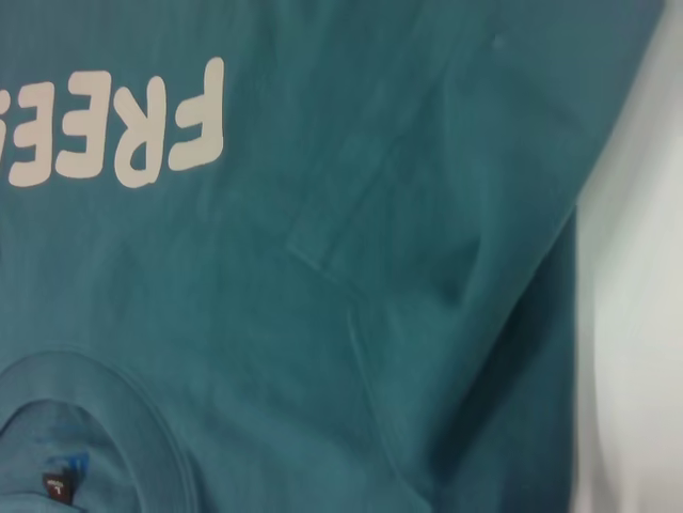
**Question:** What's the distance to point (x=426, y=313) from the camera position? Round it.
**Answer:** I'd estimate 0.22 m.

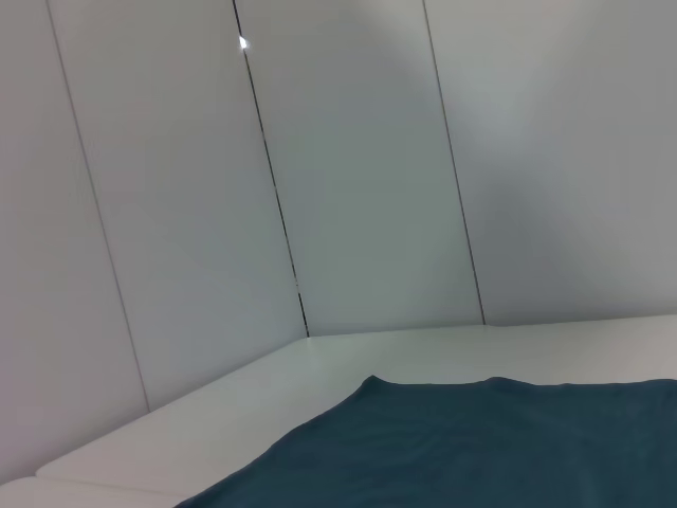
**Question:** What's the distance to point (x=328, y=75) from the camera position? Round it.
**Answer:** I'd estimate 1.14 m.

